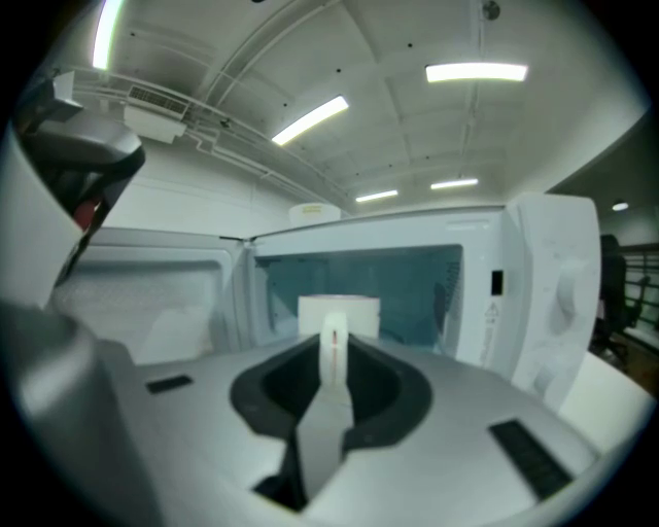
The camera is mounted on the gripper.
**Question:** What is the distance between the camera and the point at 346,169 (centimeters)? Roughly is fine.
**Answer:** 437

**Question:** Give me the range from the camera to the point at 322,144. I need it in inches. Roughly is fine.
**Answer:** 128

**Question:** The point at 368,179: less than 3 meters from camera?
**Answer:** no

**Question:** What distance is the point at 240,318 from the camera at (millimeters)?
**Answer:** 226

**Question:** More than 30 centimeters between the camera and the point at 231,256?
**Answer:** no

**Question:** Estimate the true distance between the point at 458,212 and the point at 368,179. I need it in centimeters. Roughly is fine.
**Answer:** 526

